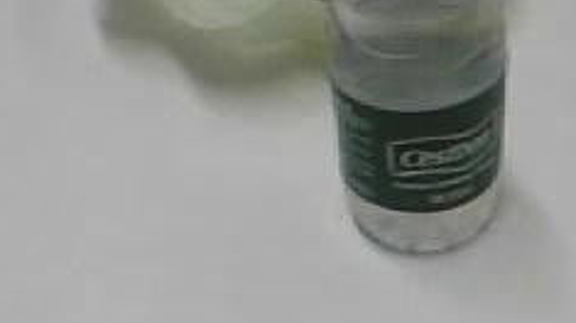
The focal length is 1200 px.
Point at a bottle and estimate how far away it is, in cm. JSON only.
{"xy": [417, 57], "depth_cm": 38.8}
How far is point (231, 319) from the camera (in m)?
0.437
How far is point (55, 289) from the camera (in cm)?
44.8
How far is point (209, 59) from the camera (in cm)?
53.7
